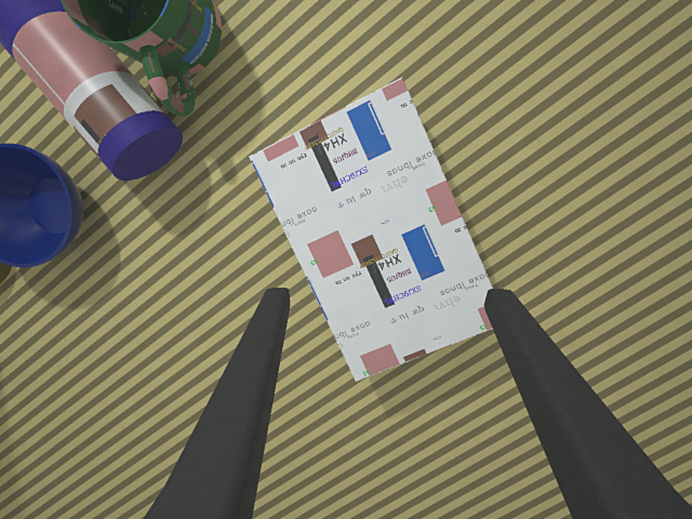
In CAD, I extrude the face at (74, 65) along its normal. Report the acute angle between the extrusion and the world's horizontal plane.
67°
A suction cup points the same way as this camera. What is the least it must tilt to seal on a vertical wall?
79°
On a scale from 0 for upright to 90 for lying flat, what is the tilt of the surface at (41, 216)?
90°
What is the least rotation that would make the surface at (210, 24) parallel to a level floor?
88°
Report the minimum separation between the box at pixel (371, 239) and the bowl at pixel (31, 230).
0.139 m
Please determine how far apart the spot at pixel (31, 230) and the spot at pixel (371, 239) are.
0.286 m
